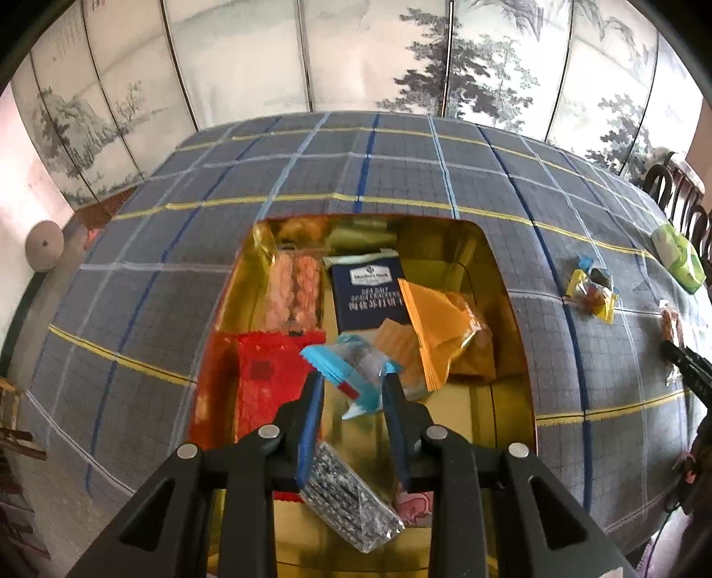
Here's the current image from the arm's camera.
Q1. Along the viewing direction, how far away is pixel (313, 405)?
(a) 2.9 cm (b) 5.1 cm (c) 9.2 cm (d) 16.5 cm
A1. c

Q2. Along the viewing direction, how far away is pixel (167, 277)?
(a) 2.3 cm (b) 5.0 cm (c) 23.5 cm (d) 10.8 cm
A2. c

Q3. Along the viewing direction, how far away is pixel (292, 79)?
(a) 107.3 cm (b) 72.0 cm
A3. b

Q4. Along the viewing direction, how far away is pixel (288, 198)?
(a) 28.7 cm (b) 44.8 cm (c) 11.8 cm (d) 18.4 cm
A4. a

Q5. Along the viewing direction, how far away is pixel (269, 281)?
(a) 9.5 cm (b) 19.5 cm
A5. b

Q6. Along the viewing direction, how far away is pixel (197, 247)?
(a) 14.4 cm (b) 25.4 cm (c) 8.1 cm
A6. b

